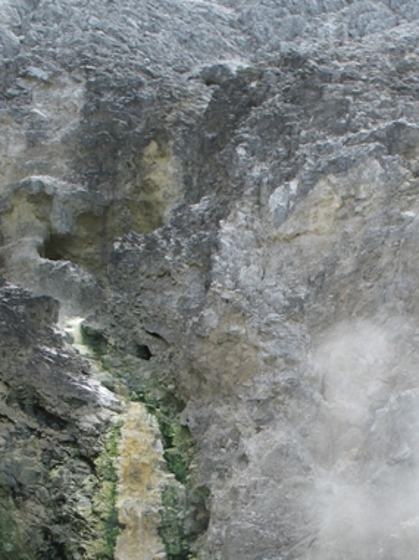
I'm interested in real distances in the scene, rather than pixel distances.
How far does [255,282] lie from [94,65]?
7.59 meters

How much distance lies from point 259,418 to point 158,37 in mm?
11198

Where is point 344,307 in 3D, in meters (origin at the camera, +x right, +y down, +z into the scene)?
(1.81, 0.37, 17.76)

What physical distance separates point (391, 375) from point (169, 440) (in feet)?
13.1

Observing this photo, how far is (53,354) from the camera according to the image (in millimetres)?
19054

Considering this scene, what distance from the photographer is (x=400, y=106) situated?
20413 millimetres

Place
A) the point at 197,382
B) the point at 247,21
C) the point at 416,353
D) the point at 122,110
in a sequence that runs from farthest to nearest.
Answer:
1. the point at 247,21
2. the point at 122,110
3. the point at 197,382
4. the point at 416,353

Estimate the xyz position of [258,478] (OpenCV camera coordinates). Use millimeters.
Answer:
(612, 2521, 16810)

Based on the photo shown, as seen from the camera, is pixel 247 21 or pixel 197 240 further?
pixel 247 21

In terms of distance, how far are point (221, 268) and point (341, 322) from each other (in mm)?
2528

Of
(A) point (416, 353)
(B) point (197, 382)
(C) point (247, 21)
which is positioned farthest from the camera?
(C) point (247, 21)

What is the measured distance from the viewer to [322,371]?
17368 millimetres

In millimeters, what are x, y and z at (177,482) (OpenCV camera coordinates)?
(-452, 2815, 18418)

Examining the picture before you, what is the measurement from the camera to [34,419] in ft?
61.5

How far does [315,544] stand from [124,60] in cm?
1237

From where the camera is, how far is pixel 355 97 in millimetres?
21050

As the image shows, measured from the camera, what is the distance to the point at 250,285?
19.0 meters

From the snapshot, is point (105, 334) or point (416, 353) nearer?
point (416, 353)

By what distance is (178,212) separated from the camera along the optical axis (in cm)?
2133

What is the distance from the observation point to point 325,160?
64.4 ft

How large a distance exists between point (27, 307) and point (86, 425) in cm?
196

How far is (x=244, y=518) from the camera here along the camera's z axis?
54.3 ft
